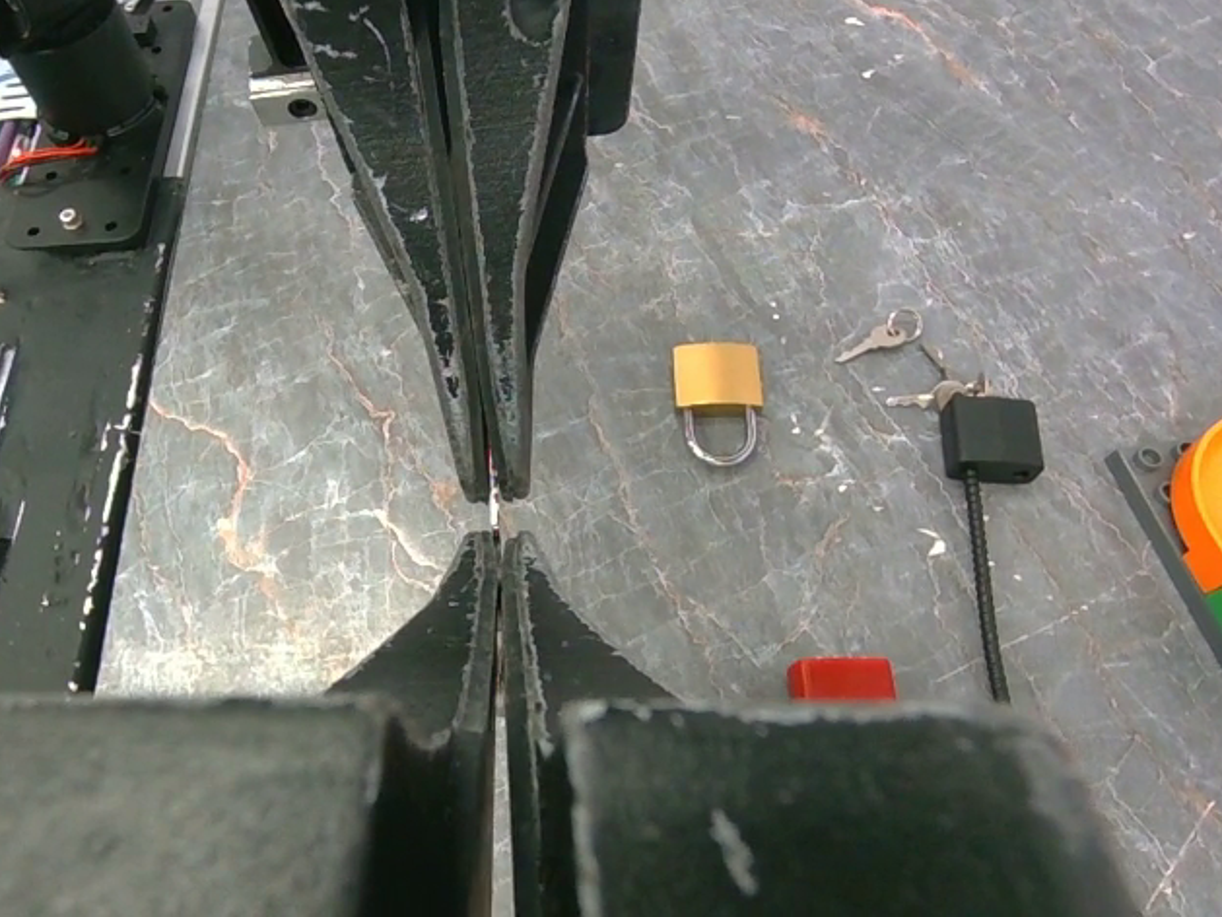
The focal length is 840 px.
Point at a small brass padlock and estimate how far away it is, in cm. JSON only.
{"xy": [717, 368], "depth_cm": 35.9}
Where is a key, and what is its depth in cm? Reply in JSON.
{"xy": [894, 333], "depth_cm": 37.8}
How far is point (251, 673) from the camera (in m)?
0.32
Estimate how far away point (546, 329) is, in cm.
38.9
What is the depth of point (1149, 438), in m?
0.35
